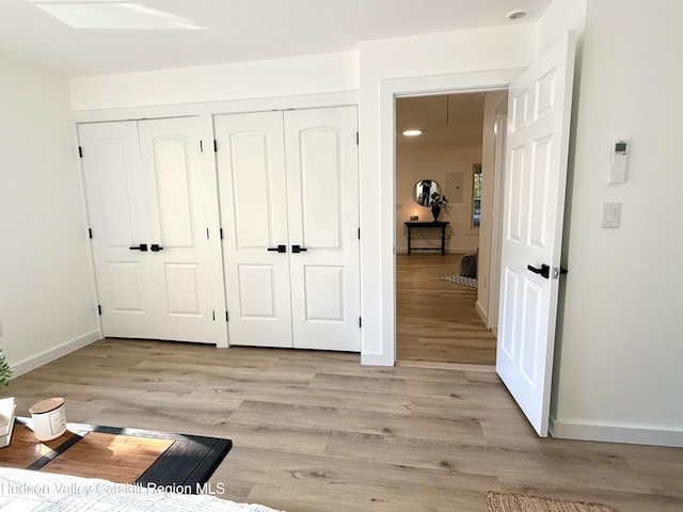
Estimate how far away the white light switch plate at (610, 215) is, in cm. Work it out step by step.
Endpoints: (611, 202), (611, 228)
True size ~ 12.9 cm
Apparent size = 228 - 202 = 26 px
Focal length ~ 360 px
Distance = focal length * true size / apparent size = 360 * 12.9 / 26 = 178.6 cm
